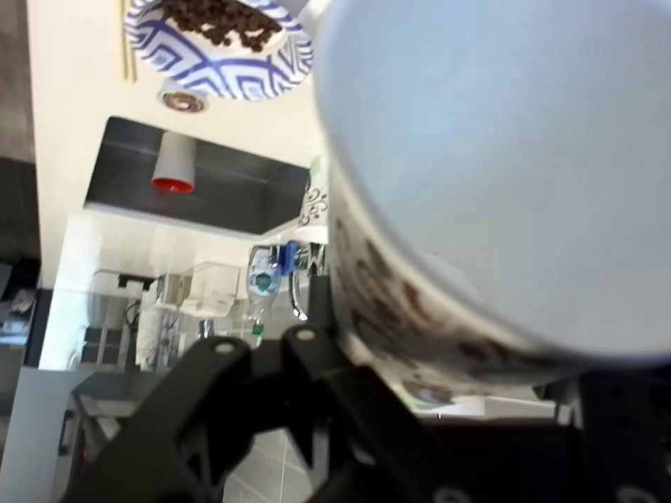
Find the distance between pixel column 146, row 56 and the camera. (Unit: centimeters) 44.0 centimeters
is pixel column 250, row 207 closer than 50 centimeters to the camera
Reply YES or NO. NO
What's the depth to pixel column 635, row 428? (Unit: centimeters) 8.6 centimeters
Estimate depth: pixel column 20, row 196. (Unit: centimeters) 360.8 centimeters
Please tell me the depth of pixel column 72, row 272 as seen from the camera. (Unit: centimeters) 192.7 centimeters
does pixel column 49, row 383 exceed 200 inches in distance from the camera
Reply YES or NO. NO
